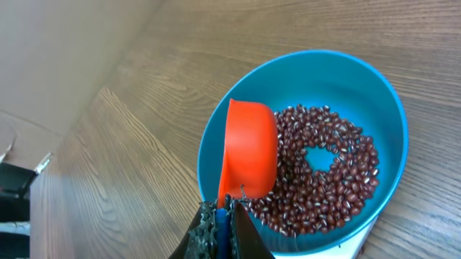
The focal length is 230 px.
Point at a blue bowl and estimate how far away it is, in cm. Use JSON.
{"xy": [310, 78], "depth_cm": 22.5}
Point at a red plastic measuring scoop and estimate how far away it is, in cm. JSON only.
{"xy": [248, 172], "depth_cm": 12.6}
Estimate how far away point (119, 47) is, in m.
0.822
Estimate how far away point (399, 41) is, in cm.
27.2
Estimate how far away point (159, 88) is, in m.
0.562
